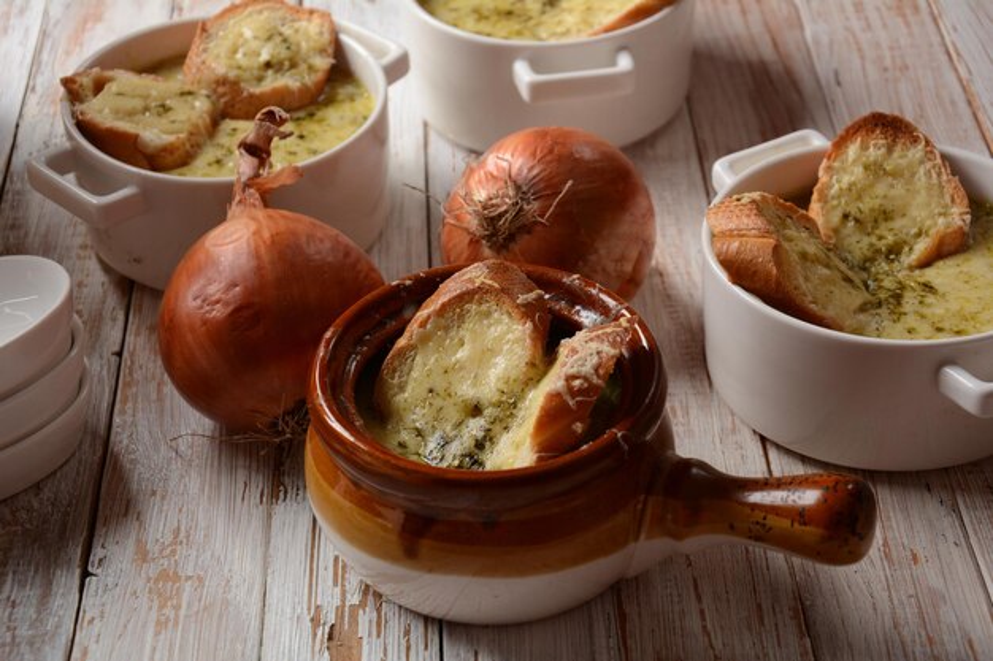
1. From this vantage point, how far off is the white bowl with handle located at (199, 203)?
86.2 cm
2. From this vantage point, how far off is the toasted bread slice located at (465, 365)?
73.8 cm
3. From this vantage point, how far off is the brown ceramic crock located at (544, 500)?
69.0 cm
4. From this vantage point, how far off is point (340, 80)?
94.7 cm
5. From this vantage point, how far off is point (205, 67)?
91.5 cm
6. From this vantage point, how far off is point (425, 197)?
96.3 cm
